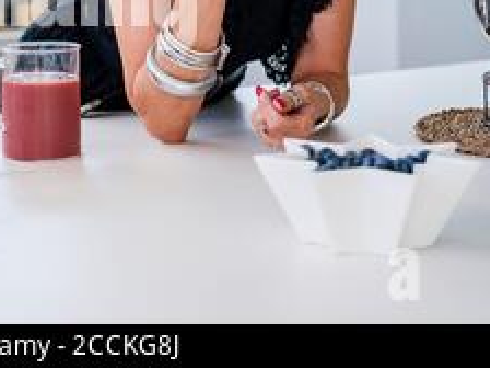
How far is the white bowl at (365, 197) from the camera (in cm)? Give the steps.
Edge pixels: (254, 162), (478, 162)
True span ≈ 19.3 cm
Span in the image = 478 - 254 = 224 px
Focal length ≈ 1310 px
Distance = focal length · true span / span in the image = 1310 · 19.3 / 224 = 112.9 cm
